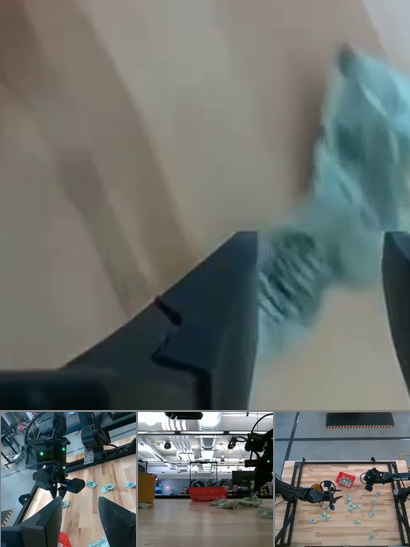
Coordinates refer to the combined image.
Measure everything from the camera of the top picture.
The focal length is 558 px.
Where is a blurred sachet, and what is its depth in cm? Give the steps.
Pixel: (352, 188)
Edges: (278, 354), (404, 71)
Span in the image = sqrt((404 - 278)^2 + (354 - 71)^2) = 310 px
Real span ≈ 8.3 cm
Depth = focal length * real span / span in the image = 558 * 8.3 / 310 = 14.9 cm
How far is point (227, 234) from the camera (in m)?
0.146
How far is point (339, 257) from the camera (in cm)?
14.3
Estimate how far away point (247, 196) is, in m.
0.149
